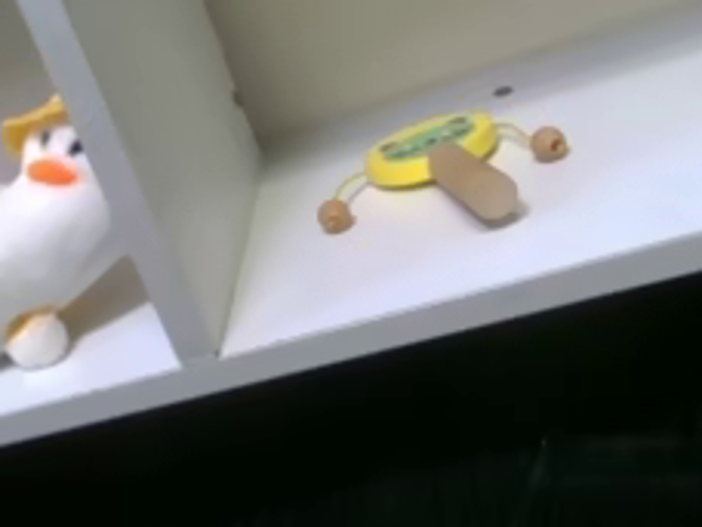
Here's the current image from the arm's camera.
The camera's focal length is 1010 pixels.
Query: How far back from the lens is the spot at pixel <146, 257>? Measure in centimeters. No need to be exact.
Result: 30 centimeters.
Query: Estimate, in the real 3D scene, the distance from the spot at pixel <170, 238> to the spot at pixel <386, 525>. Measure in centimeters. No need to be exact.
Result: 13 centimeters.
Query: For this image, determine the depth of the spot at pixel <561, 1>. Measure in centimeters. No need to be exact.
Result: 47 centimeters.
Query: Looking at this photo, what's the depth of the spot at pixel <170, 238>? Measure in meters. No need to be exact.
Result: 0.30 meters.
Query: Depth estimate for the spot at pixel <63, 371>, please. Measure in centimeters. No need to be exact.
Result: 34 centimeters.
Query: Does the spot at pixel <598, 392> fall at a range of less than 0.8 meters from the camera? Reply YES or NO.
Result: YES.
